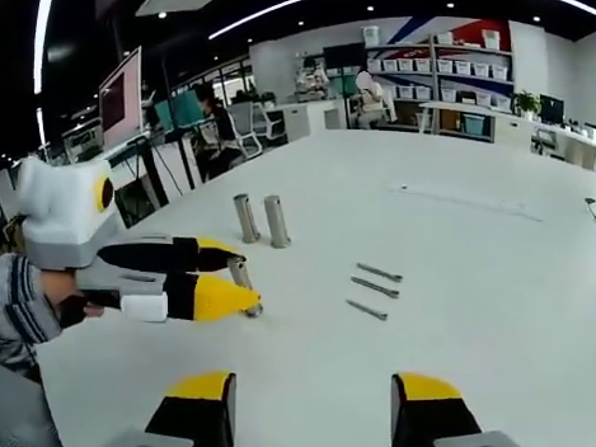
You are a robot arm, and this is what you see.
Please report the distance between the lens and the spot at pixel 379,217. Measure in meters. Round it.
0.38 m from the camera.

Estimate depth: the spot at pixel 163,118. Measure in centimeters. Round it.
Looks like 158 cm.

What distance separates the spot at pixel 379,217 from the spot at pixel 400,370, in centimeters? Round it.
That's roughly 24 cm.

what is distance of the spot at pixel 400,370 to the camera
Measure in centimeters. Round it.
Maybe 17 cm.

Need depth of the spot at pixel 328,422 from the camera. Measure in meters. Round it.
The depth is 0.14 m.

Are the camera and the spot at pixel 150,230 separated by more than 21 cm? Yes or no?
yes

